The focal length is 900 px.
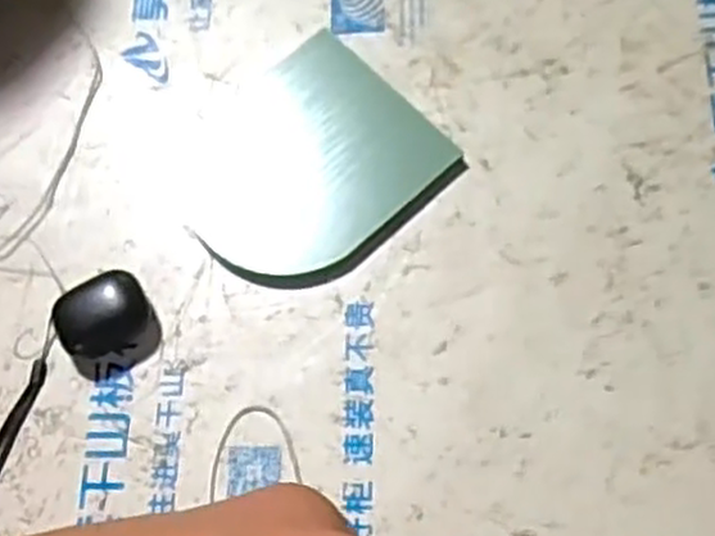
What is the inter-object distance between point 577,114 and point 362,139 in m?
0.153

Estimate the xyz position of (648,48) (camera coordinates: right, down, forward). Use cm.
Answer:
(21.0, -15.9, 65.7)

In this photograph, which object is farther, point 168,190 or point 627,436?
point 168,190

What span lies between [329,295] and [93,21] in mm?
294

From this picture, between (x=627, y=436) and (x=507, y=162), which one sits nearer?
(x=627, y=436)

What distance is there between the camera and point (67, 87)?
0.676 metres

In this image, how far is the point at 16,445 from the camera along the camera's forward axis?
0.596 m

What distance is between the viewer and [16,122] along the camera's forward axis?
2.191 feet

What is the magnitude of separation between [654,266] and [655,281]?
11 mm

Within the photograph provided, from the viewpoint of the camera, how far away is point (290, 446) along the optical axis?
0.585m

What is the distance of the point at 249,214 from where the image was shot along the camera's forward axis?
635mm

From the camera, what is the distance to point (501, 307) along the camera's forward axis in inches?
23.63

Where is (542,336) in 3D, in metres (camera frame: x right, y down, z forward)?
(0.121, 0.045, 0.594)

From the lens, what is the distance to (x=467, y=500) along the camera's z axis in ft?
1.855

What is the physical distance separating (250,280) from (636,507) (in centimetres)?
28.8

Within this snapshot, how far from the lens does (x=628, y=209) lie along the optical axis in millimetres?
619

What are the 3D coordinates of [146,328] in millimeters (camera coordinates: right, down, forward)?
(-143, 42, 612)

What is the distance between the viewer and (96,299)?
60.6 cm

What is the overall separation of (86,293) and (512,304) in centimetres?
28.5

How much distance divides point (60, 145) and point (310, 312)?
227 millimetres
